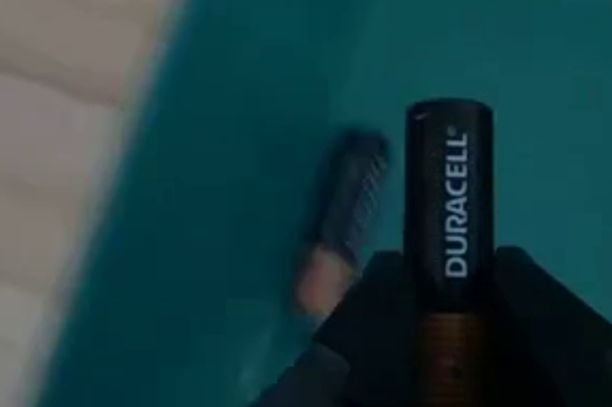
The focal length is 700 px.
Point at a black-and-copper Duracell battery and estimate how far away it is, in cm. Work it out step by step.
Position in the image: (451, 124)
Edge pixels: (410, 265), (491, 265)
Size in pixels = 491 − 410 = 81 px
Physical size ≈ 1.1 cm
Distance = focal length × physical size / size in pixels = 700 × 1.1 / 81 = 9.5 cm
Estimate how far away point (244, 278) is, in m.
0.169
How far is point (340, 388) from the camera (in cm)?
6.4
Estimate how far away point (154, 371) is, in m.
0.135
